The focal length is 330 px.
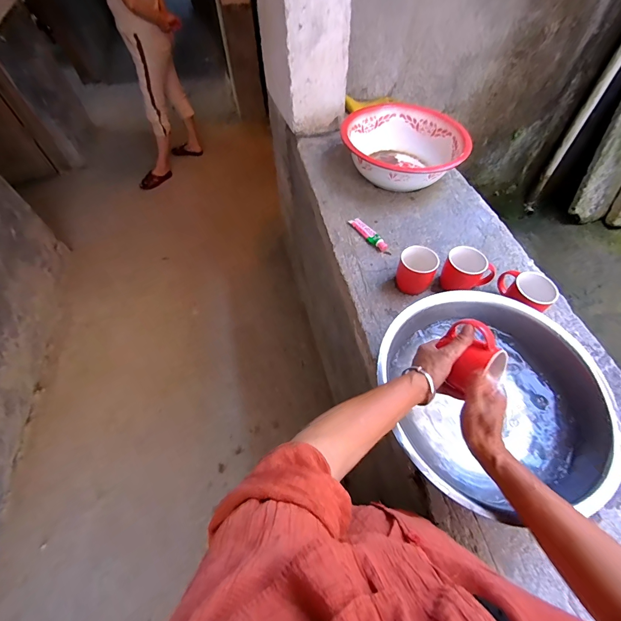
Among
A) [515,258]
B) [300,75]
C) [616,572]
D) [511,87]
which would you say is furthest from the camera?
[511,87]

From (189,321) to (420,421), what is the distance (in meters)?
1.342

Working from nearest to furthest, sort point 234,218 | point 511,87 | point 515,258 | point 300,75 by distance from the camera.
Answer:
point 515,258 → point 300,75 → point 511,87 → point 234,218

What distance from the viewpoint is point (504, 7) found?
3.798 feet

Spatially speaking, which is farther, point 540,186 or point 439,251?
point 540,186

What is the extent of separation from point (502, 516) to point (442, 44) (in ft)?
4.796

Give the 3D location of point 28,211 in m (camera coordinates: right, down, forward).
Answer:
(-1.443, -0.506, 1.707)

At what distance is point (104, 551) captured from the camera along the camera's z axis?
1187mm

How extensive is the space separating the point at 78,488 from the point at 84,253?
1356mm

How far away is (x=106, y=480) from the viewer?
1.280 metres

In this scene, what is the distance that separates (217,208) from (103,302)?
95.3 centimetres

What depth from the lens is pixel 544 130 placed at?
1.657 meters

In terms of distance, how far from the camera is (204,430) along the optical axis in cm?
140.5

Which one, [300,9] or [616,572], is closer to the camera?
[616,572]

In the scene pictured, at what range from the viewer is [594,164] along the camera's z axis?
178.2 cm

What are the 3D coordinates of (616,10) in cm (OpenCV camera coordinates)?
(114.8, -112.7, 125.4)

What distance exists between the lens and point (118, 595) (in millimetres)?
1141

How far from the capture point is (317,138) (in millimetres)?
1105

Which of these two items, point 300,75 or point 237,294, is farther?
point 237,294

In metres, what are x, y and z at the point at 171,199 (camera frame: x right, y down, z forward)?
(-0.982, -0.788, 2.363)

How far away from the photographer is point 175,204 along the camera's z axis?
2345 mm

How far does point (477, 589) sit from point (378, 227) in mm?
760

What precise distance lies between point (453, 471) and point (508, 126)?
1665 mm
